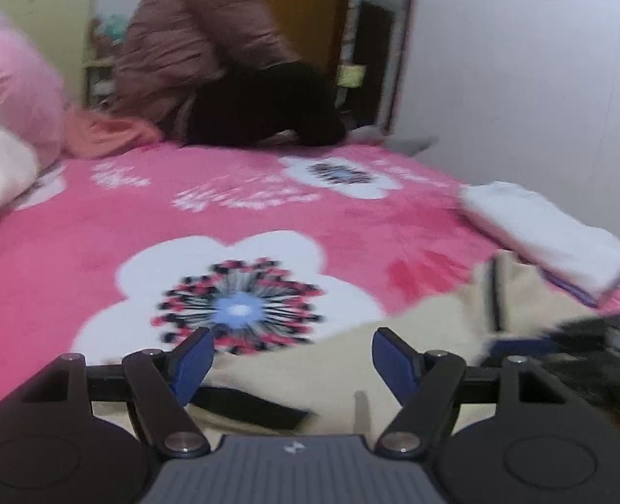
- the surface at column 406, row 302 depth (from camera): 32.6 centimeters.
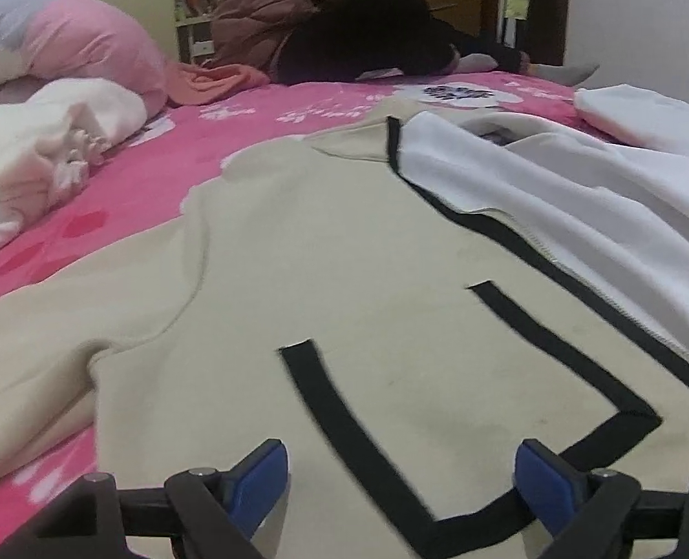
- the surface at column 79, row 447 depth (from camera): 18.0 centimeters.
